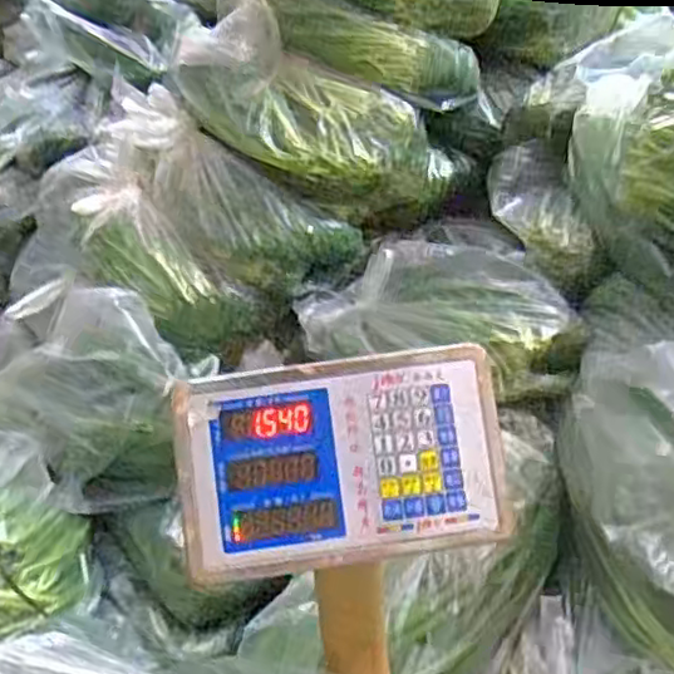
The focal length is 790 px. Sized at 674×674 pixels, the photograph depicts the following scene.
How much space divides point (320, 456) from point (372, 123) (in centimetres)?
76.1

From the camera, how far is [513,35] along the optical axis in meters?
1.361

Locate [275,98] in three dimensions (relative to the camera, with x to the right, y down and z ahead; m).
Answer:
(-0.094, -0.366, 1.209)

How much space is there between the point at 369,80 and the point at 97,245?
19.66 inches

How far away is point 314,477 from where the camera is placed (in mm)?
580

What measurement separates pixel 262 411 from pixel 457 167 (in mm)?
924

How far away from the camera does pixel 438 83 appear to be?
125.7 cm

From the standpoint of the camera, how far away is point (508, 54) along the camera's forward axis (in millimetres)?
1373

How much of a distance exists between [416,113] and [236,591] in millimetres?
769

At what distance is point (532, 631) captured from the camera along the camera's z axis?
82.5 cm

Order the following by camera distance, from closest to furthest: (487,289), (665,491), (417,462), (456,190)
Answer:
1. (417,462)
2. (665,491)
3. (487,289)
4. (456,190)

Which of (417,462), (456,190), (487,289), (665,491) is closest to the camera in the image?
(417,462)

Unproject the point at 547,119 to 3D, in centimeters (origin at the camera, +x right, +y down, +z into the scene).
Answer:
(33.1, -34.1, 123.8)

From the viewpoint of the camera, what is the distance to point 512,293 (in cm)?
109.2

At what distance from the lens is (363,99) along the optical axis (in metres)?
1.218

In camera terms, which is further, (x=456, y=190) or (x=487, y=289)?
(x=456, y=190)

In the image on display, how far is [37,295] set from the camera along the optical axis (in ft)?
4.352

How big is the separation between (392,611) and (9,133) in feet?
4.216

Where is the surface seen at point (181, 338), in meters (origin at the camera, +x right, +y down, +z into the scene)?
(-0.241, 0.002, 1.220)

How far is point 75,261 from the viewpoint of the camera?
1268 millimetres

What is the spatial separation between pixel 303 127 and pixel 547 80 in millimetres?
390

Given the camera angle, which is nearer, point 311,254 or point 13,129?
point 311,254

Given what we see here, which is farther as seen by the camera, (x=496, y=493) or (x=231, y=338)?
(x=231, y=338)
